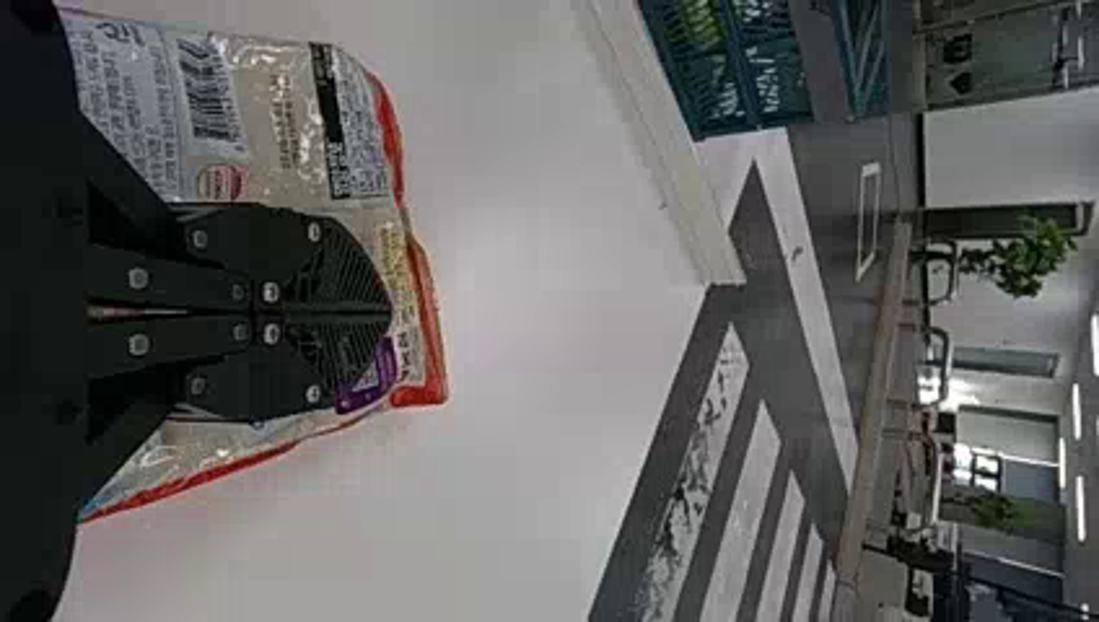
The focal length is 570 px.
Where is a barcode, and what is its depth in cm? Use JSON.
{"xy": [216, 123], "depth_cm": 19.4}
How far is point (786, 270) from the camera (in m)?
3.522
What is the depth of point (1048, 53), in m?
7.327
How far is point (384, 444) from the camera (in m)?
0.306
